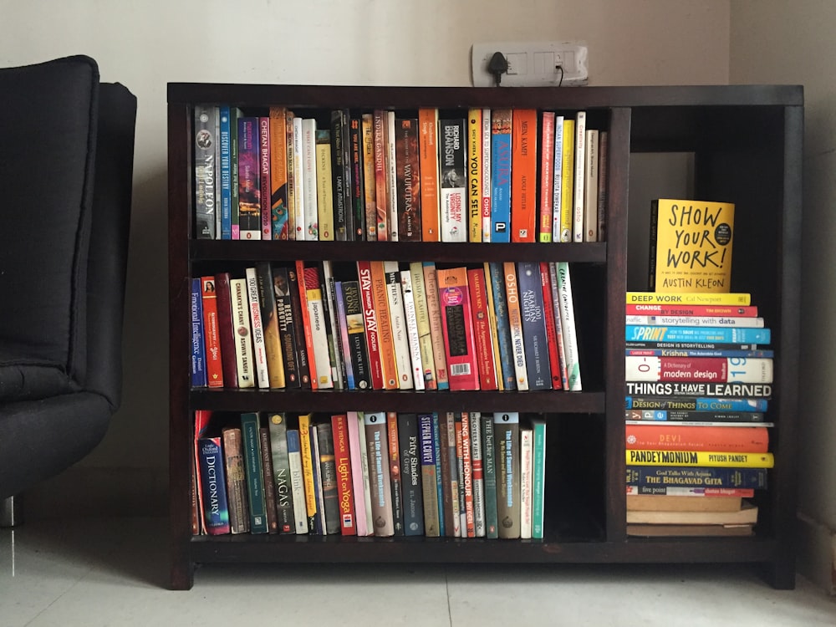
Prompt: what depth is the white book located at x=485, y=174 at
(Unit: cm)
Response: 146.3

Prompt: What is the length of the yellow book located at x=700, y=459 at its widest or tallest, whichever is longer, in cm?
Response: 22.5

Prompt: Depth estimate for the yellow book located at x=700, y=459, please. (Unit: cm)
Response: 146.7

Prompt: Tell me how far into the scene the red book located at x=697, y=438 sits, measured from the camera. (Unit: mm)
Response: 1467

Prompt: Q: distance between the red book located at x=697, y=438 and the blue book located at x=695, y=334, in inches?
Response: 6.2

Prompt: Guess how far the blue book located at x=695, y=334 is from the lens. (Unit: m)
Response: 1.468

